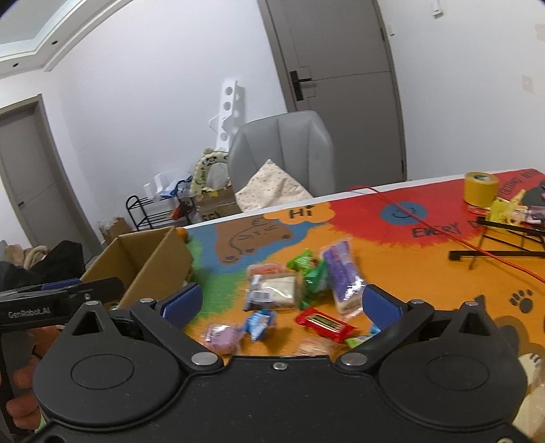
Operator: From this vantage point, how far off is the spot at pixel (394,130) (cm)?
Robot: 177.2 cm
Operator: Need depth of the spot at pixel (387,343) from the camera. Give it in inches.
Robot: 2.5 in
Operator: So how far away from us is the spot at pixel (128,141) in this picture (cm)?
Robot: 198.2 cm
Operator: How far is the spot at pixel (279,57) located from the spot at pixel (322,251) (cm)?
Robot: 174.6 cm
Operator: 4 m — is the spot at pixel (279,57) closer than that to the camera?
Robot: Yes
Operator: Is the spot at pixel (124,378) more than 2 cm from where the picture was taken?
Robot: Yes
